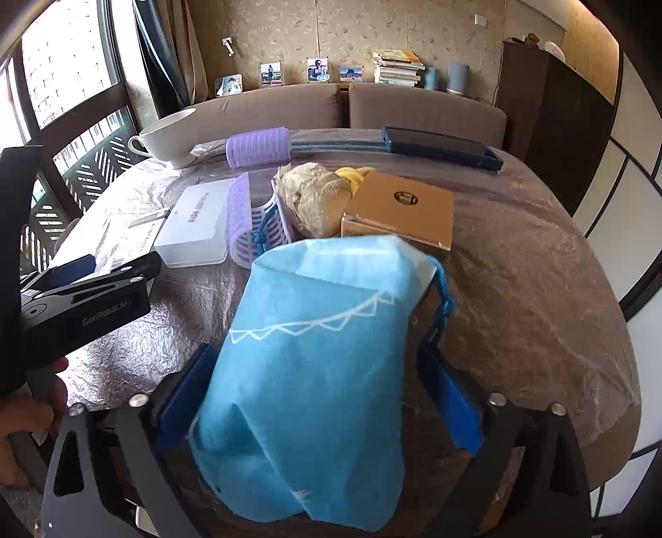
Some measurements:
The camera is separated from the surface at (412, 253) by 9.8 centimetres.
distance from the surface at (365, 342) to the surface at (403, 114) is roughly 140.7 centimetres
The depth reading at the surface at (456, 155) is 25.2 centimetres.
